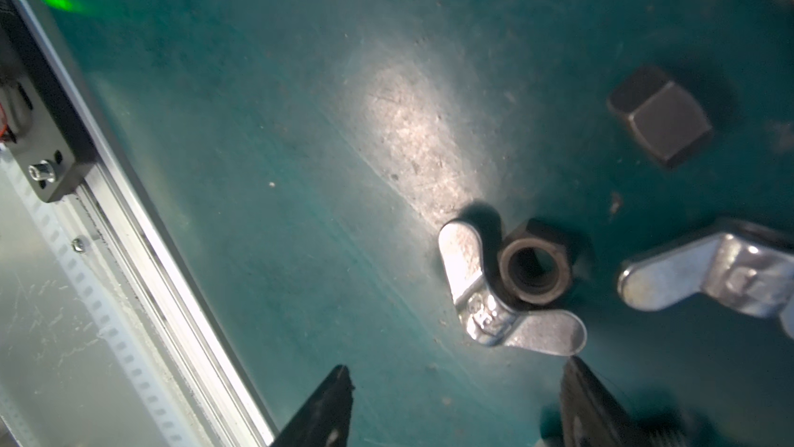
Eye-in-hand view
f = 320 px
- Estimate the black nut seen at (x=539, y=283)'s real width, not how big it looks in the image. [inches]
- 0.9 in wide.
